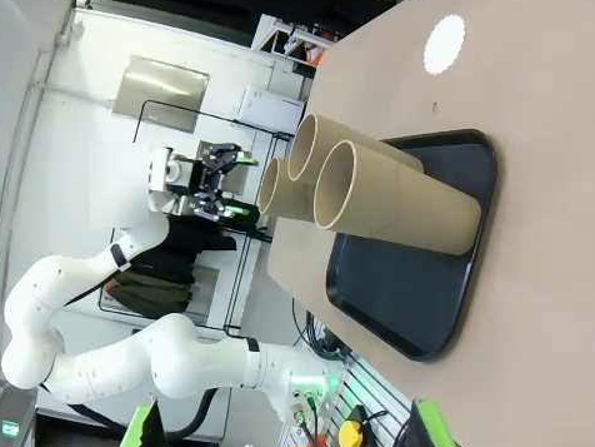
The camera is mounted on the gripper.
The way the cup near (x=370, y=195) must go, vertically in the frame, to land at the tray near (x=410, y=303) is down.
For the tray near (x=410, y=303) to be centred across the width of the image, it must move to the left.
